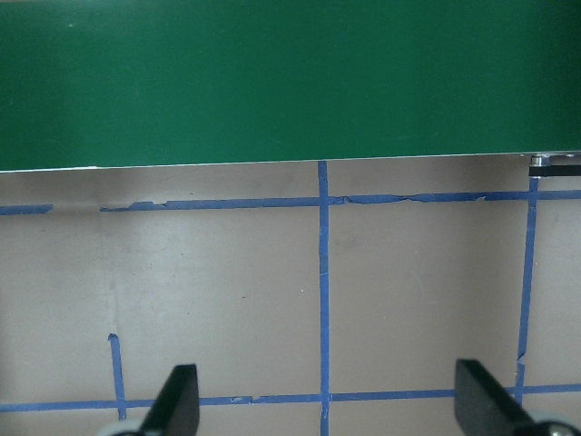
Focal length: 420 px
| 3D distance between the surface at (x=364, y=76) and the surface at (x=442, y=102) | 3 inches |
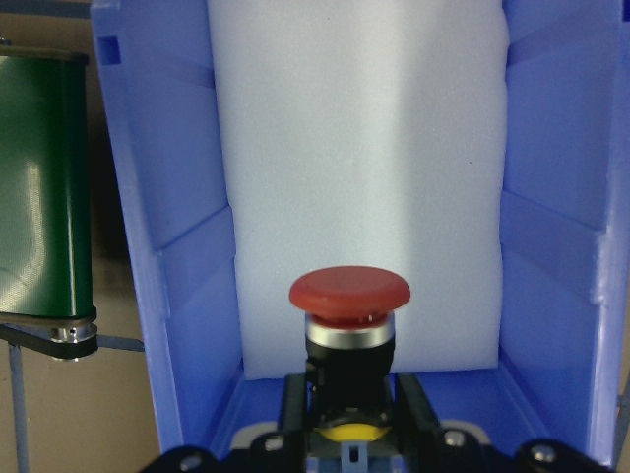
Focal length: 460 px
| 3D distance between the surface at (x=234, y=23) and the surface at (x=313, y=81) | 2 inches |
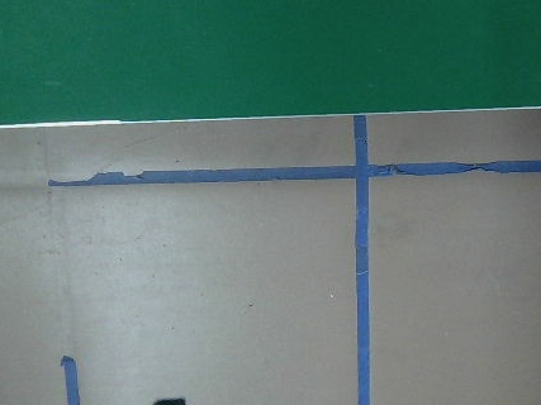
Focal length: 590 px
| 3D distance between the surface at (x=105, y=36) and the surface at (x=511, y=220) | 13 inches |
